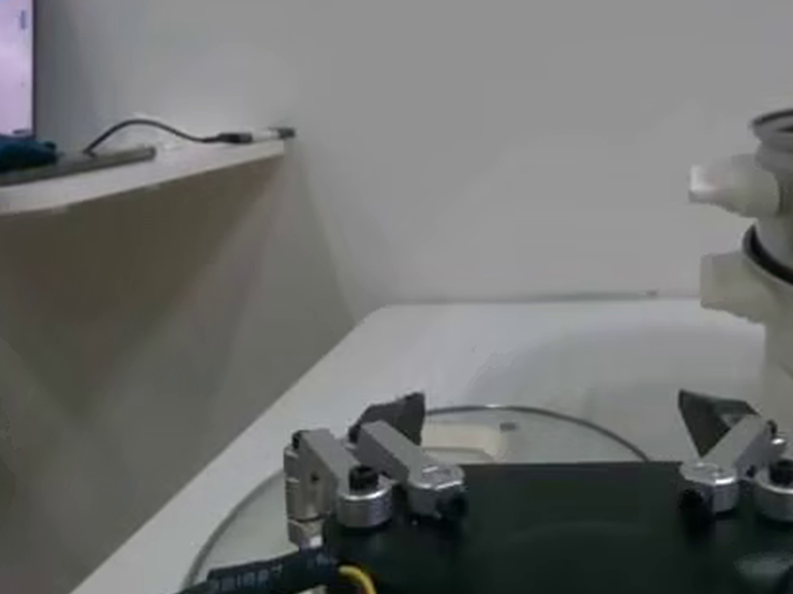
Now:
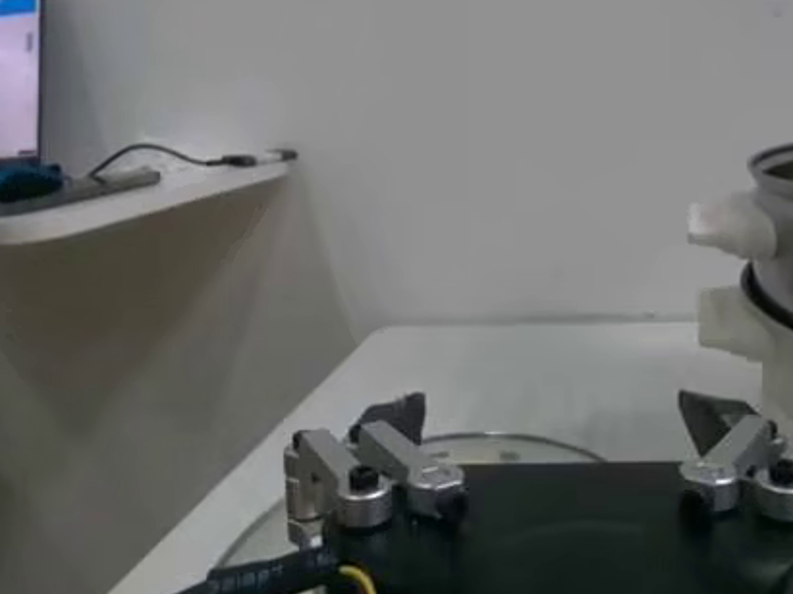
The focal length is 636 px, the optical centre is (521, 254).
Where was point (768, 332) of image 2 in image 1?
[772, 291]
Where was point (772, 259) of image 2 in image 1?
[776, 216]
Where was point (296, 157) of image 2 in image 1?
[293, 135]
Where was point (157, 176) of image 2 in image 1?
[152, 152]
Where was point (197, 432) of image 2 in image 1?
[197, 414]
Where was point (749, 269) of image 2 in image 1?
[752, 232]
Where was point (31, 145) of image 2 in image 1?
[26, 125]
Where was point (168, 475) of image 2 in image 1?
[169, 457]
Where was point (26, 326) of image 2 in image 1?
[24, 308]
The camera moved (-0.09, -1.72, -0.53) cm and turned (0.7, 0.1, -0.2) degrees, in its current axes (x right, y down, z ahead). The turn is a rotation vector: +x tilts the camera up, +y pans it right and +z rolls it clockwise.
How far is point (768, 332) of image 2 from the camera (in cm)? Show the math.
In image 1: (772, 291)
Lens distortion: small
With the camera's turn undone = (772, 291) rotated by (-0.7, -0.1, 0.2) degrees = (771, 300)
Disparity in y = 300 − 332 = -32 px
Pixels from centre = 300 − 254 = 46 px
Depth = (focal length × move down − pixels from centre × move ahead) / disparity = (636 × (-1.72) − 46 × (-0.53)) / (-32) = (-1093.92 − (-24.38)) / (-32) = -1069.54 / (-32) = 33.4 cm
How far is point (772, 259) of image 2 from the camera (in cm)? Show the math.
In image 1: (776, 216)
Lens distortion: small
With the camera's turn undone = (776, 216) rotated by (-0.7, -0.1, 0.2) degrees = (775, 225)
Disparity in y = 225 − 259 = -34 px
Pixels from centre = 225 − 254 = -29 px
Depth = (focal length × move down − pixels from centre × move ahead) / disparity = (636 × (-1.72) − (-29) × (-0.53)) / (-34) = (-1093.92 − 15.37) / (-34) = -1109.29 / (-34) = 32.6 cm
